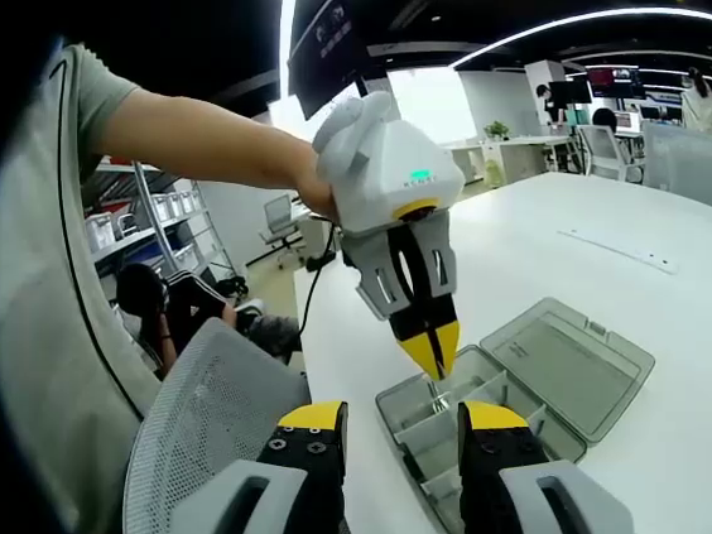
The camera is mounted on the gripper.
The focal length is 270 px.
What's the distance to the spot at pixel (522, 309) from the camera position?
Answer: 314 mm.
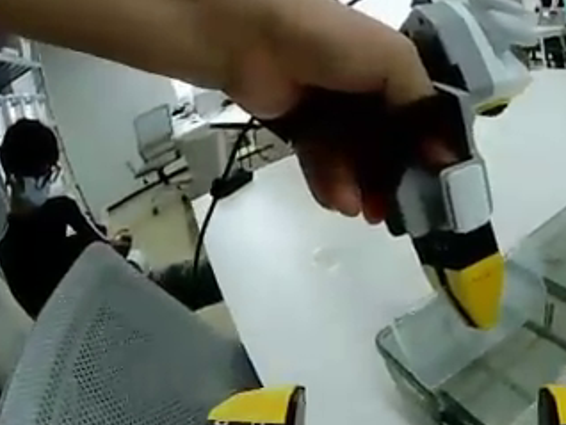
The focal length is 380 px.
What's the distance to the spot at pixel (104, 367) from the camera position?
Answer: 212 mm.
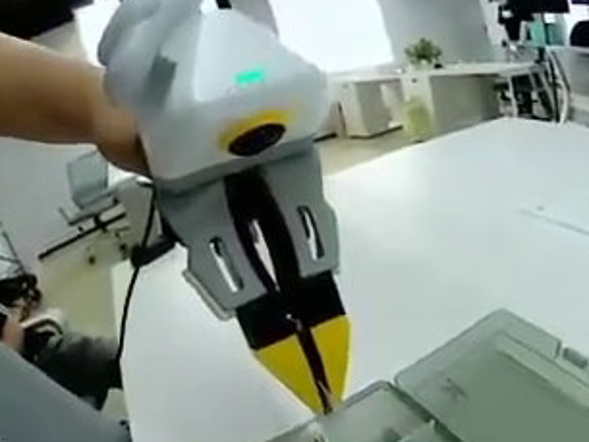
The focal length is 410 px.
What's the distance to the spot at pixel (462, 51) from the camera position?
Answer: 5265 mm.
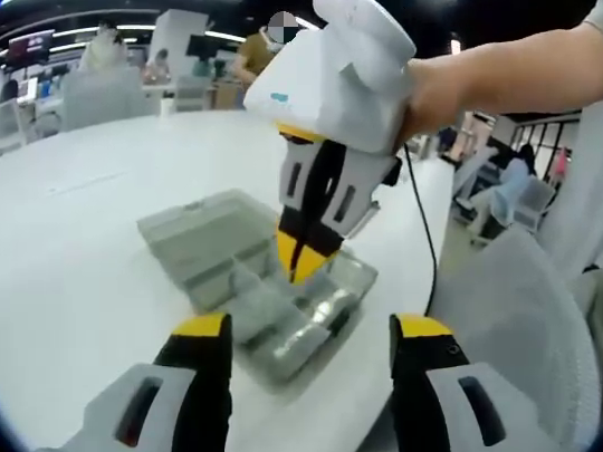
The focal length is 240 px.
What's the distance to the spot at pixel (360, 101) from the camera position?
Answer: 88 mm.
